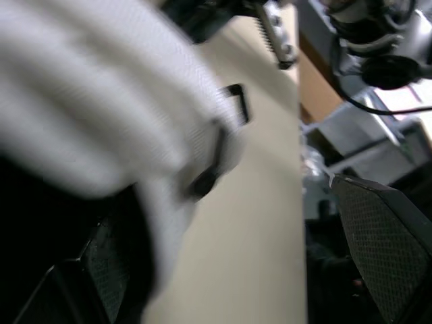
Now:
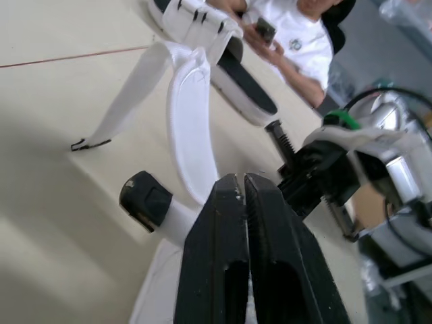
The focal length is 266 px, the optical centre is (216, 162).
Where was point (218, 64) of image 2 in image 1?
out of view
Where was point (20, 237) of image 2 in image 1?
out of view
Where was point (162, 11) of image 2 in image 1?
out of view
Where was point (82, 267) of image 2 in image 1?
out of view
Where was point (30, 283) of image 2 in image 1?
out of view
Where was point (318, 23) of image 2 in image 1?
out of view
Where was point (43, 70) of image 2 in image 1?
out of view
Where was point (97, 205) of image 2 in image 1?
out of view
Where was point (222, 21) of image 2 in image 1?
out of view
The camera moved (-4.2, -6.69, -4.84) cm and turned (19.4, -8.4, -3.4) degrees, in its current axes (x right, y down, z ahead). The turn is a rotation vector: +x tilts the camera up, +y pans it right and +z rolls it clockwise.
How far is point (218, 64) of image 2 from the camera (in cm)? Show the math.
Same point in image 1: out of view, so can't triangulate
Depth by eye ≈ 37.3 cm
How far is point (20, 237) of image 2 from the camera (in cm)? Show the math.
Same point in image 1: out of view, so can't triangulate
Depth by eye ≈ 12.9 cm
